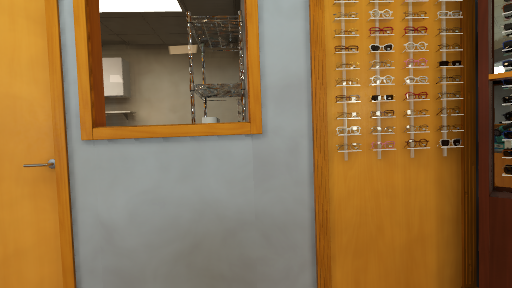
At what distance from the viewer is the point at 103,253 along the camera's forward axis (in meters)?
1.543

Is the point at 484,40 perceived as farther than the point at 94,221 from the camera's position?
No

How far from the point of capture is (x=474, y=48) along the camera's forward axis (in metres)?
1.581

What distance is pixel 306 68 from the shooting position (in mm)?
1568

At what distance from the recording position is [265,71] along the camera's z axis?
61.23 inches

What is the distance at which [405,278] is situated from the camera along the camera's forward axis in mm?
1626

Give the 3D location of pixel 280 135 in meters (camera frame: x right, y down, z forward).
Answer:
(0.141, -0.049, 1.574)

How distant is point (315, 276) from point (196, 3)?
10.404 ft

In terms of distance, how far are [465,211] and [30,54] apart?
8.809ft

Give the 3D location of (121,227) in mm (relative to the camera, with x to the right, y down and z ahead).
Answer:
(-759, 471, 1543)

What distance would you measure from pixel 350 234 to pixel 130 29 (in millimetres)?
4047

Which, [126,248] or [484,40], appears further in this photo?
[126,248]

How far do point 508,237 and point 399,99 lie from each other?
847mm

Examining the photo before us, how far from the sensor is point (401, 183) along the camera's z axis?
5.260ft

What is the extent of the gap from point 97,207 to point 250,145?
0.925 metres

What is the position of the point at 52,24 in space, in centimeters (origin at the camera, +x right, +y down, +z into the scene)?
(-108.9, -64.0, 146.4)

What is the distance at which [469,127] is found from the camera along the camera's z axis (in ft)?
5.227

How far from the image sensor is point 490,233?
1357 millimetres

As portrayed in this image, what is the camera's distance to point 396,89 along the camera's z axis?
62.23 inches

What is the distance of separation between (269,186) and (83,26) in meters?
1.341
